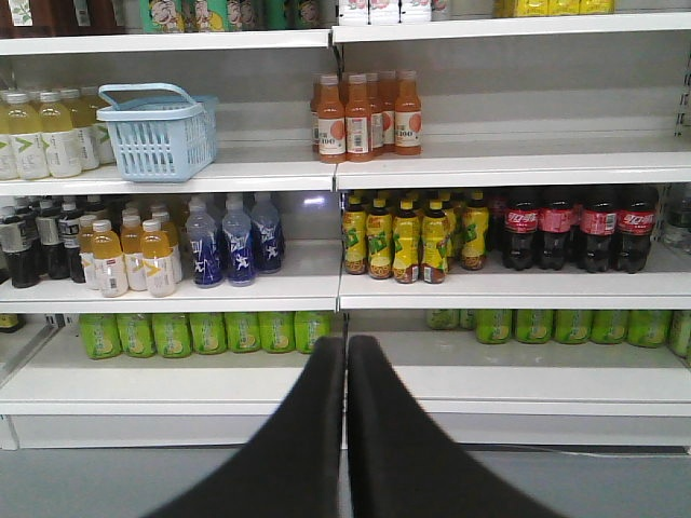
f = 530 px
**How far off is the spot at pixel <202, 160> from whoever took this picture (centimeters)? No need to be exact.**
124cm.

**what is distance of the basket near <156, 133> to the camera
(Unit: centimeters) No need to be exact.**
110cm.

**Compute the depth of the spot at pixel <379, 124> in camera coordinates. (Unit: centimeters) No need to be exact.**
131cm.

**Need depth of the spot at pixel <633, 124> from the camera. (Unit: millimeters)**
1418mm.

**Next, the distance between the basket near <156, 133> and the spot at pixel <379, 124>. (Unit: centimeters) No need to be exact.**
52cm.

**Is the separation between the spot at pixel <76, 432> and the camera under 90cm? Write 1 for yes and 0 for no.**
0

